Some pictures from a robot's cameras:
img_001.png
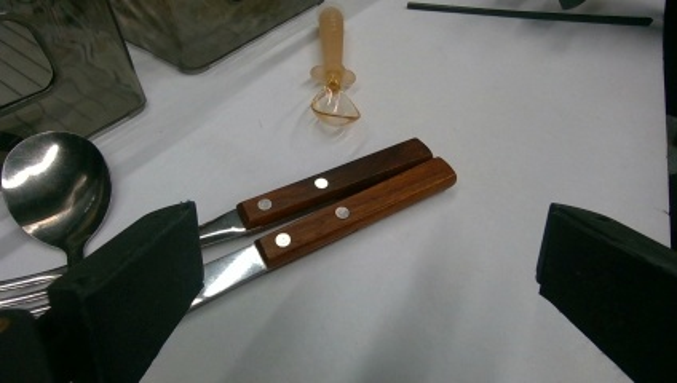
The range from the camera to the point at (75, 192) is 13.8 cm.
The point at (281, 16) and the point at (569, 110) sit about 21.0 cm from each other.
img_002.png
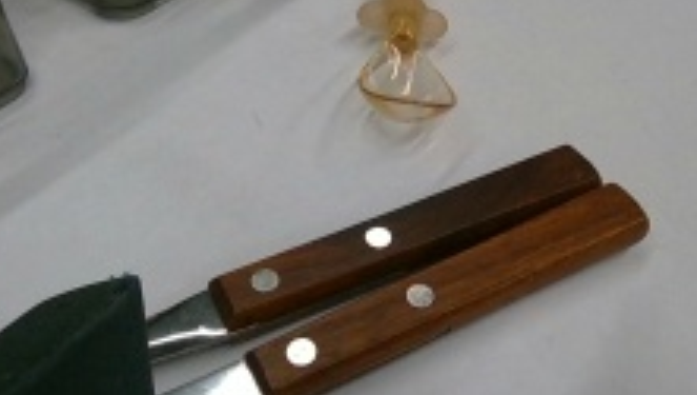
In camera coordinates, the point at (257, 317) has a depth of 14.2 cm.
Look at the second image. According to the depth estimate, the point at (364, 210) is 17.2 cm from the camera.
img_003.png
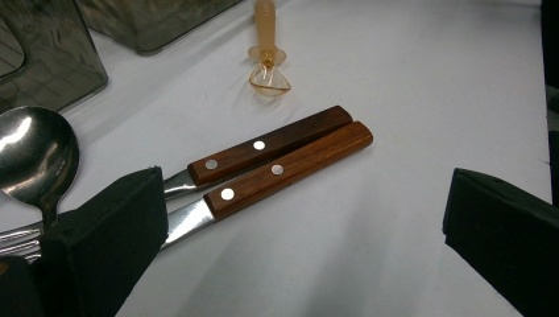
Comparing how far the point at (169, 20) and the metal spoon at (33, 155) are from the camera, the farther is the point at (169, 20).
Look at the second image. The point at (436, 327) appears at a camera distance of 14.1 cm.
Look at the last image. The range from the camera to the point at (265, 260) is 12.5 cm.
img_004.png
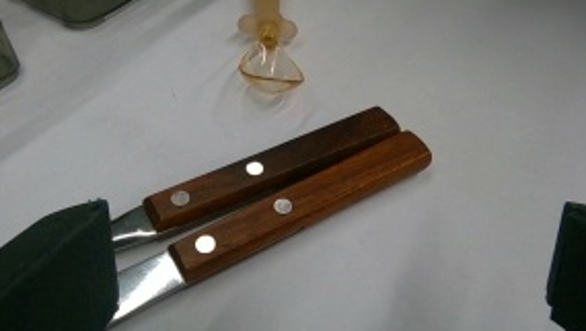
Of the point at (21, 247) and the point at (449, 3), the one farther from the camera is the point at (449, 3).
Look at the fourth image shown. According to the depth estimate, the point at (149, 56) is 20.0 cm from the camera.
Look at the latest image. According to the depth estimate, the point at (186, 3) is 23.0 cm from the camera.
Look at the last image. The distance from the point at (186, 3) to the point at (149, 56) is 4.6 cm.
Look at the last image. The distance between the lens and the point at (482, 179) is 17.5 cm.
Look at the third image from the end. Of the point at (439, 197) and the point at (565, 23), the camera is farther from the point at (565, 23).
